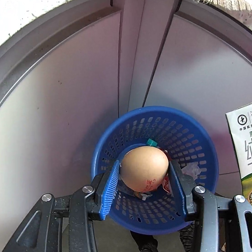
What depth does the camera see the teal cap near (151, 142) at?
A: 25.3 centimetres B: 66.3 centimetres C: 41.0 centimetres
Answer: C: 41.0 centimetres
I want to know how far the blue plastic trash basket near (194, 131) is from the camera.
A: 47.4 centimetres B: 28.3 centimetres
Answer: B: 28.3 centimetres
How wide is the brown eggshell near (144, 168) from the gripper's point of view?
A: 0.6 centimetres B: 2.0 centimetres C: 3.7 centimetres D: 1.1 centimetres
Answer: C: 3.7 centimetres
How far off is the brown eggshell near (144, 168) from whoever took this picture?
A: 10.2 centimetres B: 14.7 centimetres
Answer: A: 10.2 centimetres
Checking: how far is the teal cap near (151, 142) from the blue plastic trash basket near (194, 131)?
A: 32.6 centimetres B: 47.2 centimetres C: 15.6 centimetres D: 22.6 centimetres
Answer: C: 15.6 centimetres
